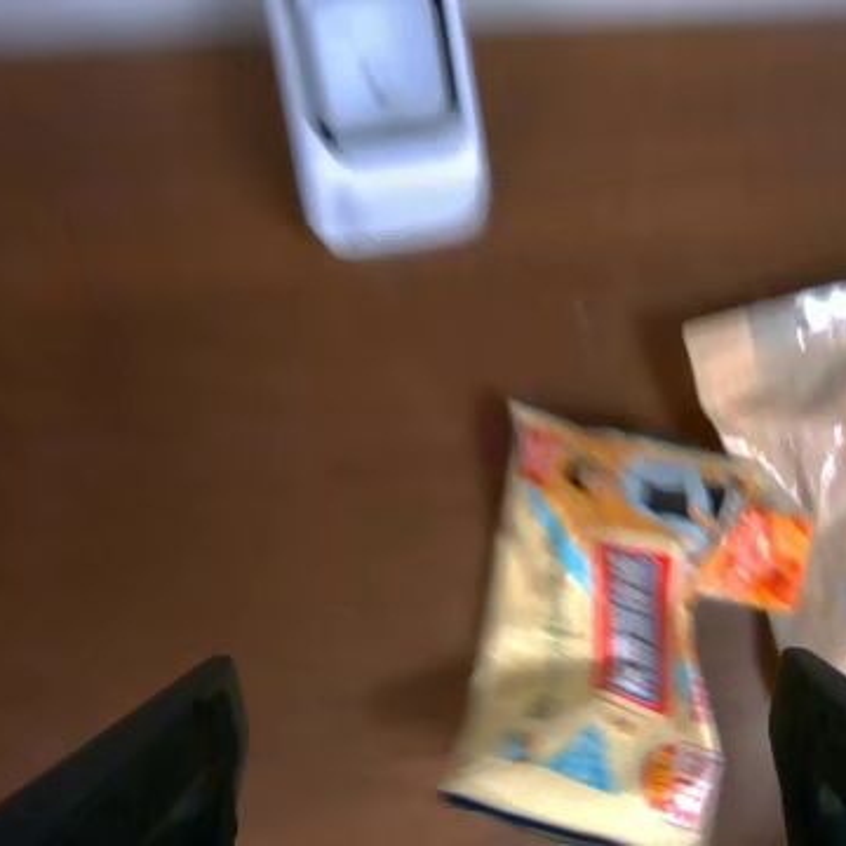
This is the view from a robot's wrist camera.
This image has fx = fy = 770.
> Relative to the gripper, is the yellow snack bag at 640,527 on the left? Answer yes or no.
No.
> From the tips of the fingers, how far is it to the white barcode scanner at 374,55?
About 35.7 cm.
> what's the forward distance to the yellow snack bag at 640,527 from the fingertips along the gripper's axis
About 24.4 cm.
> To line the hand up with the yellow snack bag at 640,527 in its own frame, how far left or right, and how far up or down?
Right: 6.2 cm, down: 13.9 cm.
